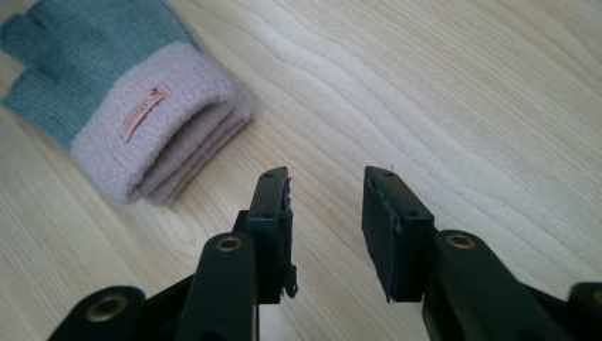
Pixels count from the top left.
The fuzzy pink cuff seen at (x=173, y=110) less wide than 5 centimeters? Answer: no
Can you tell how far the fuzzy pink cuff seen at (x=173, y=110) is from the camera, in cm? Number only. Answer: 14.2
